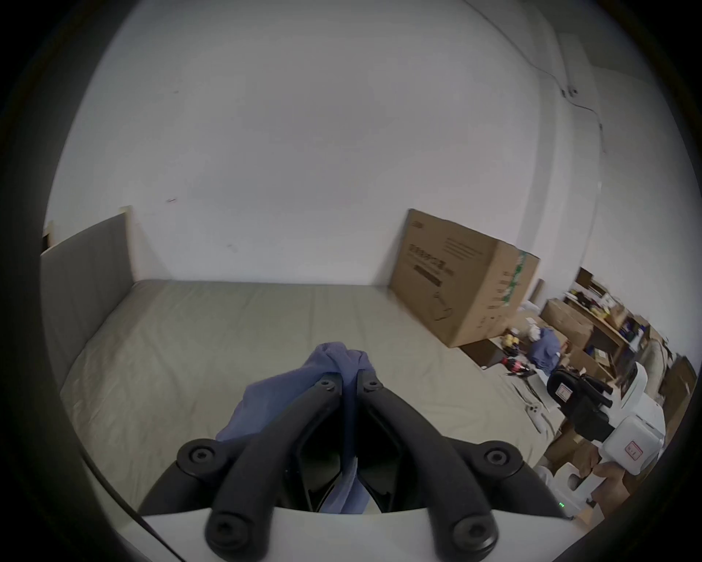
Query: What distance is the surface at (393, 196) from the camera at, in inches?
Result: 41.6 inches
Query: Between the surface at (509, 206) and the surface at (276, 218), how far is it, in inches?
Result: 73.4 inches
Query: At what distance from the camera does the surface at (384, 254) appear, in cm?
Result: 120.9 centimeters
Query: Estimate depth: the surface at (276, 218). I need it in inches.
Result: 35.7 inches
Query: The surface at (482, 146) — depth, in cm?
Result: 107.0 centimeters
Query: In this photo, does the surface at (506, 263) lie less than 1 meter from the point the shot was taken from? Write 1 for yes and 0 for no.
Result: 1
